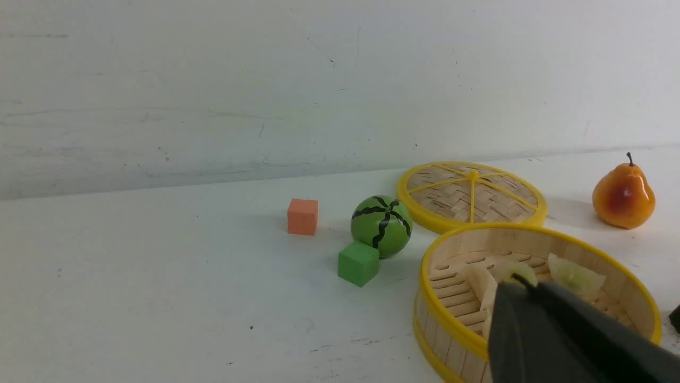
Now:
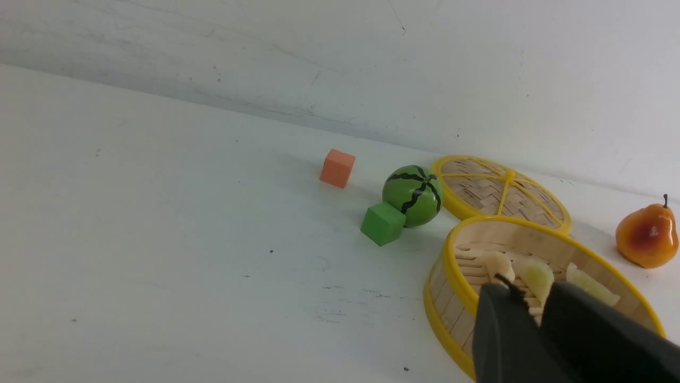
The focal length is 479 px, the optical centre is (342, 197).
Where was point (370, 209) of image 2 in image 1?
[341, 254]
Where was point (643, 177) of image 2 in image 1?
[607, 133]
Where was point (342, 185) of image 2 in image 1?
[311, 233]
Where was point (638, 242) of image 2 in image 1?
[616, 206]
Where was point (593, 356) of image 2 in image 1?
on the gripper
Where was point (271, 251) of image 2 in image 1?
[251, 327]
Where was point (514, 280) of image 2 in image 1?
[497, 286]
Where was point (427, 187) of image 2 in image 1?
[391, 216]
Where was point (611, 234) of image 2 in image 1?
[588, 202]
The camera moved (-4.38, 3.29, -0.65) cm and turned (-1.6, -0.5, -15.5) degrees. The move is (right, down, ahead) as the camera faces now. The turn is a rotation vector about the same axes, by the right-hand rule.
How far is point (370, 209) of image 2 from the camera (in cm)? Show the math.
In image 1: (341, 254)
Lens distortion: small
Corrected for the turn = (341, 254) rotated by (1.6, 0.5, 15.5) degrees = (332, 239)
Disparity in x = 332 − 370 = -38 px
Pixels from centre = 332 − 342 = -10 px
Depth = (focal length × move right − pixels from centre × move ahead) / disparity = (479 × (-4.38) − (-10) × (-0.65)) / (-38) = (-2098.02 − 6.5) / (-38) = -2104.52 / (-38) = 55.4 cm
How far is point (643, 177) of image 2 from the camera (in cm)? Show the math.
In image 1: (607, 133)
Lens distortion: small
Corrected for the turn = (607, 133) rotated by (1.6, 0.5, 15.5) degrees = (622, 194)
Disparity in x = 622 − 643 = -21 px
Pixels from centre = 622 − 342 = 280 px
Depth = (focal length × move right − pixels from centre × move ahead) / disparity = (479 × (-4.38) − 280 × (-0.65)) / (-21) = (-2098.02 − (-182)) / (-21) = -1916.02 / (-21) = 91.2 cm
